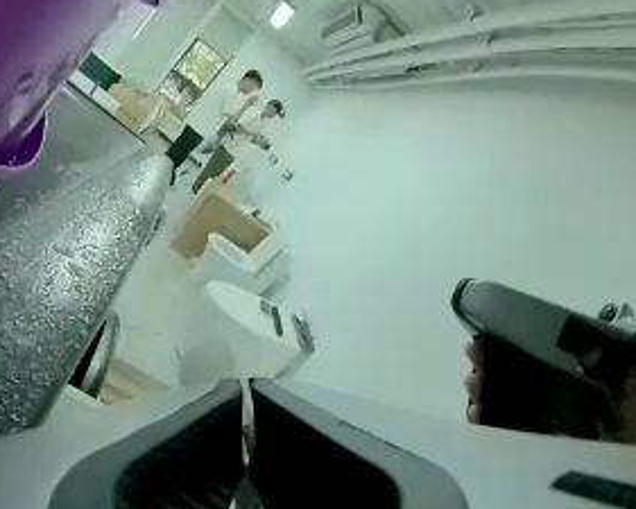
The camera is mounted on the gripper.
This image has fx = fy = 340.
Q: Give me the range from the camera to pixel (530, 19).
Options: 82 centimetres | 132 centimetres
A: 132 centimetres
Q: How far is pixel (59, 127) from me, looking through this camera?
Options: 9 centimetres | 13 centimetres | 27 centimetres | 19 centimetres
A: 27 centimetres
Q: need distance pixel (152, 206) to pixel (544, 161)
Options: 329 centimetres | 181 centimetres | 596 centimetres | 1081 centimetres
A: 181 centimetres
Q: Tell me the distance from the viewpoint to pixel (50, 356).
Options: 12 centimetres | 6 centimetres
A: 12 centimetres
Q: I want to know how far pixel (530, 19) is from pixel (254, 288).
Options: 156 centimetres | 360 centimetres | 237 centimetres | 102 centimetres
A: 237 centimetres
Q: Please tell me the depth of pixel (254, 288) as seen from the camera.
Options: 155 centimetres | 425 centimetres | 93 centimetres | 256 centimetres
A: 256 centimetres
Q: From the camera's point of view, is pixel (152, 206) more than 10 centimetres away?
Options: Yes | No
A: Yes
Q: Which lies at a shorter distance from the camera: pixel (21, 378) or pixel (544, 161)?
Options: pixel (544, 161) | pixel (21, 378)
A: pixel (21, 378)
